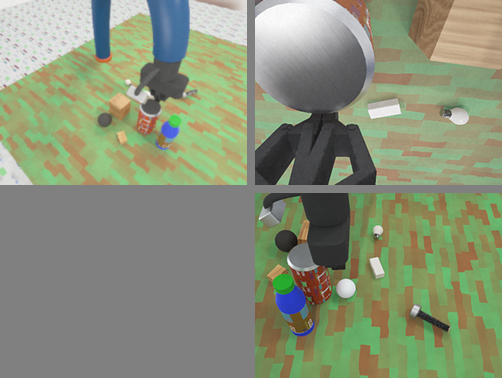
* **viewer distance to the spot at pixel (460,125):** 284 mm
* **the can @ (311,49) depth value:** 60 mm
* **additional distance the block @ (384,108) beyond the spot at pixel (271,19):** 179 mm
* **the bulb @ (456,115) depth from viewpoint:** 241 mm
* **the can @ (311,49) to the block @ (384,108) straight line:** 179 mm
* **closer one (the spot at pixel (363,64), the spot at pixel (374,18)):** The spot at pixel (363,64)
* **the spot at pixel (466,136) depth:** 302 mm
